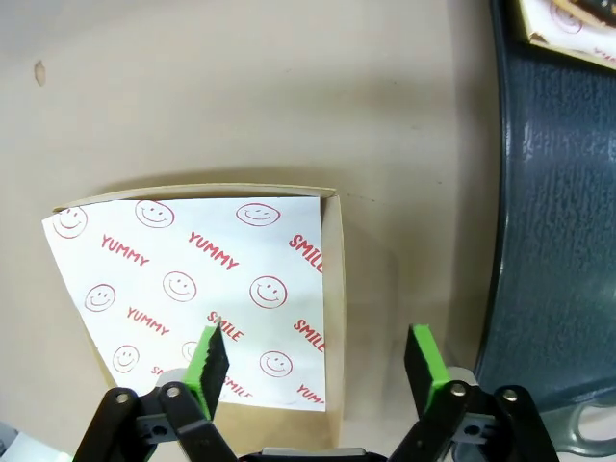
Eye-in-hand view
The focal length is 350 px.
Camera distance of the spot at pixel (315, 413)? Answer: Roughly 17.9 centimeters
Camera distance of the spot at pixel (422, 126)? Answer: Roughly 13.2 centimeters
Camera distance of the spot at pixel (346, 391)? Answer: Roughly 17.6 centimeters
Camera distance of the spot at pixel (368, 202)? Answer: Roughly 14.4 centimeters
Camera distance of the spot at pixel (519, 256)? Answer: Roughly 13.8 centimeters
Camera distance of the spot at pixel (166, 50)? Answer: Roughly 13.0 centimeters
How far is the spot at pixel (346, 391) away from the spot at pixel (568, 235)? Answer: Roughly 13.9 centimeters
